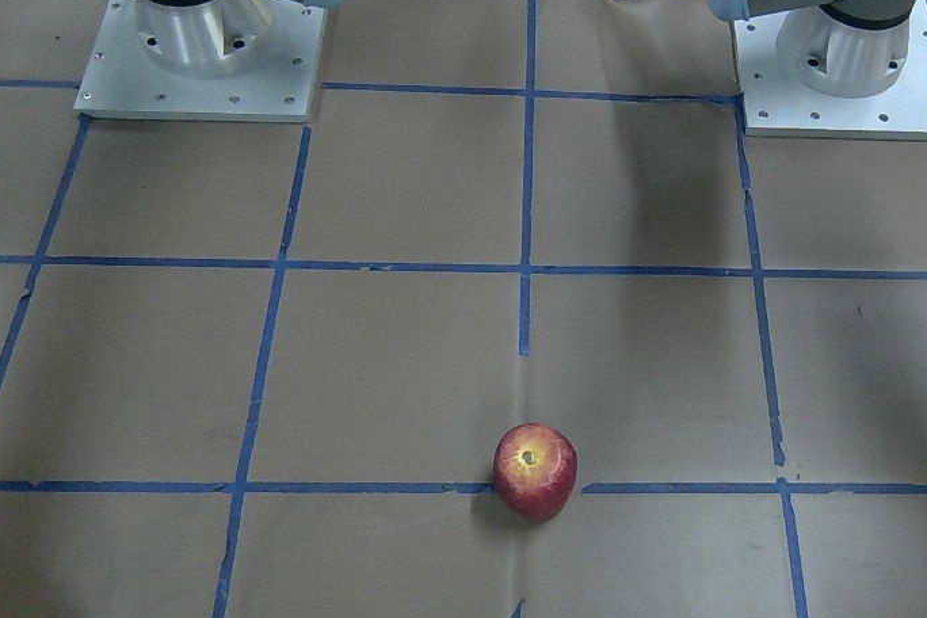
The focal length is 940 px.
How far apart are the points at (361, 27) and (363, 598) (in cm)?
69.4
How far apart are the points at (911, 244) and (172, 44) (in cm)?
83.3
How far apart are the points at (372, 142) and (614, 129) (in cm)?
27.1
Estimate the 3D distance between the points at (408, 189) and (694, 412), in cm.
39.4
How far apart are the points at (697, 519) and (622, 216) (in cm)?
34.6
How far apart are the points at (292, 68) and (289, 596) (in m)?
0.61
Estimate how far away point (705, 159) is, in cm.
105.2
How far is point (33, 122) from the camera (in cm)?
103.7
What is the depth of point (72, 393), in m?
0.88
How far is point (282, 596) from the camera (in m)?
0.80
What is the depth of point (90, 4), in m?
1.14
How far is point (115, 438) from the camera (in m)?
0.86
